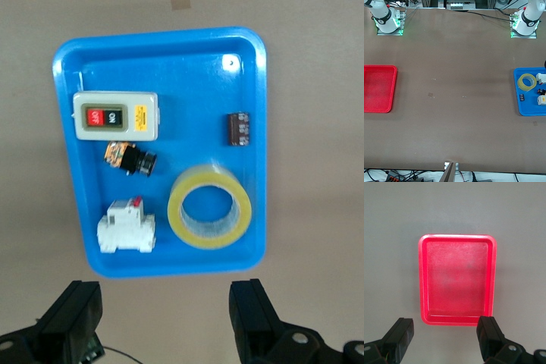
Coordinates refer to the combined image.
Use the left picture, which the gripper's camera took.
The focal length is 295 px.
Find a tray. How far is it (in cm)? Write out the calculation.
Location: (166, 71)
Edges: (157, 32), (175, 275)
Span in the image = √((175 − 157)² + (275 − 32)²) = 244 px
Real span ≈ 33.4 cm
Distance from the camera = focal length × real span ÷ span in the image = 295 × 33.4 ÷ 244 = 40.4 cm
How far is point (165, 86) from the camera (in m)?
0.394
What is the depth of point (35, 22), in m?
0.371
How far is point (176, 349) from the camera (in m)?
0.523
